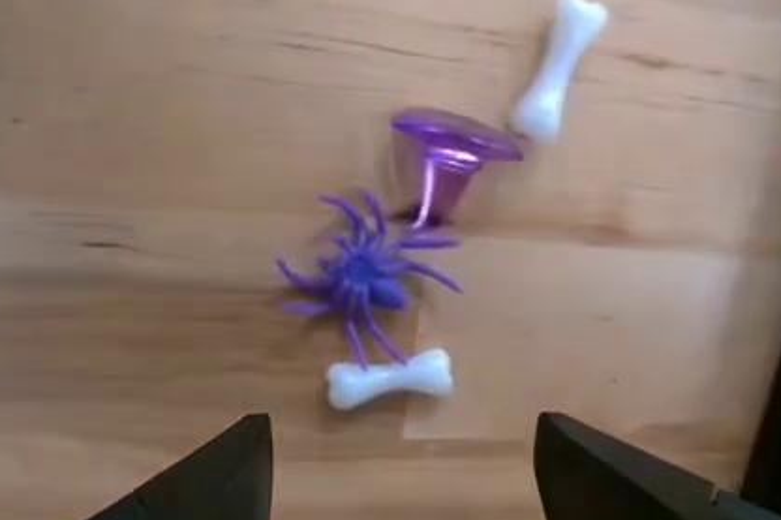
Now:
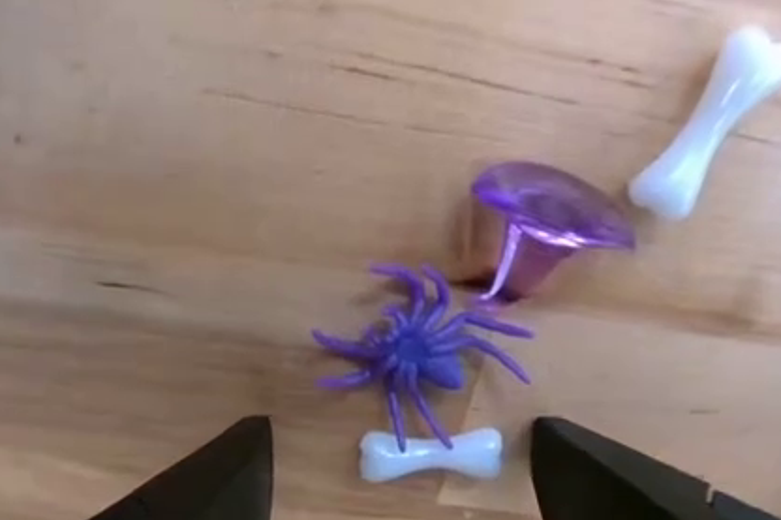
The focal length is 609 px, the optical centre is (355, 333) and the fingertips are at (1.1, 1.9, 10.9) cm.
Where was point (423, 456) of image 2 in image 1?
[385, 378]
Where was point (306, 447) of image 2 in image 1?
[281, 392]
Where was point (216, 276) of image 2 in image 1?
[189, 228]
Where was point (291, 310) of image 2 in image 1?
[256, 252]
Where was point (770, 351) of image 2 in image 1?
[646, 257]
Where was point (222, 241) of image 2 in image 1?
[192, 195]
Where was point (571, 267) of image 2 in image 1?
[478, 194]
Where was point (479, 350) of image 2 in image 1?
[418, 272]
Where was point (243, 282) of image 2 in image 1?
[212, 231]
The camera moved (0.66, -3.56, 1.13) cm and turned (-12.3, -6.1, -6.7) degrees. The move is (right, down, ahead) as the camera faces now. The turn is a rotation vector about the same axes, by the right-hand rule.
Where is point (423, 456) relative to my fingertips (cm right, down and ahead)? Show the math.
Same point in image 1: (385, 378)
Lens distortion: small
Without the rotation = (385, 378) rotated by (12.3, 6.1, 6.7) degrees = (453, 254)
Parallax in y = 254 − 456 = -202 px
Pixels from centre = 254 − 333 = -79 px
Depth = (focal length × move down − pixels from centre × move ahead) / parallax = (609 × (-3.56) − (-79) × 1.13) / (-202) = (-2168.04 − (-89.27)) / (-202) = -2078.77 / (-202) = 10.3 cm
Right of the camera = (x − centre x) × depth / focal length = (423 − 355) × 10.3 / 609 = 1.2 cm
Down from the camera = (y − centre y) × depth / focal length = (456 − 333) × 10.3 / 609 = 2.1 cm
Offset = (right, down, depth) − fingertips = (1.2, 2.1, 10.3) − (1.1, 1.9, 10.9) = (0.1, 0.2, -0.6) cm
If I closed now, would that point be between the fingertips? yes
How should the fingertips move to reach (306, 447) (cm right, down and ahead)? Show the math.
Same point in image 1: (281, 392)
Lens distortion: small
Without the rotation = (281, 392) rotated by (12.3, 6.1, 6.7) degrees = (347, 256)
Parallax in y = 256 − 447 = -191 px
Pixels from centre = 256 − 333 = -77 px
Depth = (focal length × move down − pixels from centre × move ahead) / parallax = (609 × (-3.56) − (-77) × 1.13) / (-191) = (-2168.04 − (-87.01)) / (-191) = -2081.03 / (-191) = 10.9 cm
Right of the camera = (x − centre x) × depth / focal length = (306 − 355) × 10.9 / 609 = -0.9 cm
Down from the camera = (y − centre y) × depth / focal length = (447 − 333) × 10.9 / 609 = 2.0 cm
Offset = (right, down, depth) − fingertips = (-0.9, 2.0, 10.9) − (1.1, 1.9, 10.9) = (-2.0, 0.1, 0.0) cm
If I closed now, would that point be between the fingertips? yes
